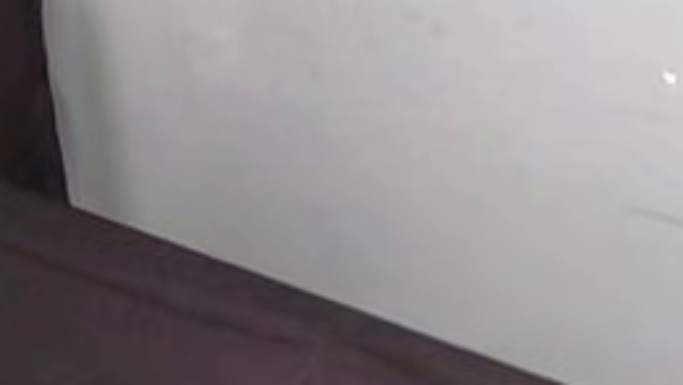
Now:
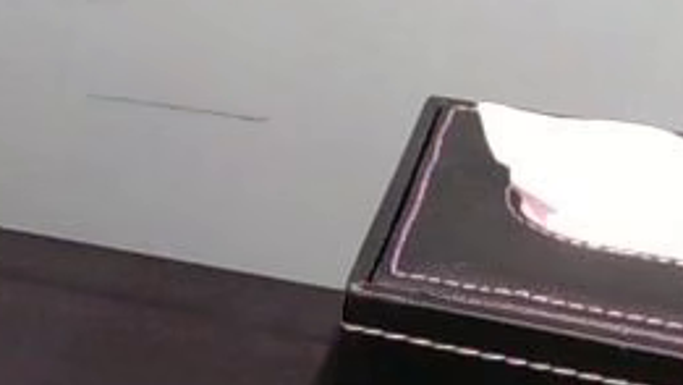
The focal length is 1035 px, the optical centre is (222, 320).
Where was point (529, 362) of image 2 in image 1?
out of view
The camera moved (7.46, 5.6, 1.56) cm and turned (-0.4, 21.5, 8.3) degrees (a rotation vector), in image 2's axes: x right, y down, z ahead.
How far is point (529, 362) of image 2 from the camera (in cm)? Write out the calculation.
Same point in image 1: out of view, so can't triangulate
Depth by eye ≈ 23.0 cm
